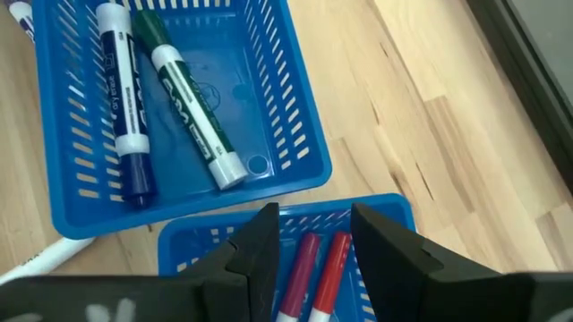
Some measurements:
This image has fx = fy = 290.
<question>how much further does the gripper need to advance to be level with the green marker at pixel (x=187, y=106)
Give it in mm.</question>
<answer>71 mm.</answer>
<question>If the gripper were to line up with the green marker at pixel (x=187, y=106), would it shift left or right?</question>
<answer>Left.</answer>
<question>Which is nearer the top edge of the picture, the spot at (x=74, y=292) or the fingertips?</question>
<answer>The fingertips.</answer>
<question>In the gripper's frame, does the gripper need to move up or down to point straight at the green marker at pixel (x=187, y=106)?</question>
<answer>Up.</answer>
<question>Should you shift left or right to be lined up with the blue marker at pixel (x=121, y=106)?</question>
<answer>Left.</answer>
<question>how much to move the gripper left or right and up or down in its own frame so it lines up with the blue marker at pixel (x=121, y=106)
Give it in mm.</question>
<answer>Left by 101 mm / up by 29 mm.</answer>
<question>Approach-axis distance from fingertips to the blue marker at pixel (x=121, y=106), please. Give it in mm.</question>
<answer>61 mm.</answer>
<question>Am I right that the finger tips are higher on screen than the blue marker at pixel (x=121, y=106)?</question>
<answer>No.</answer>
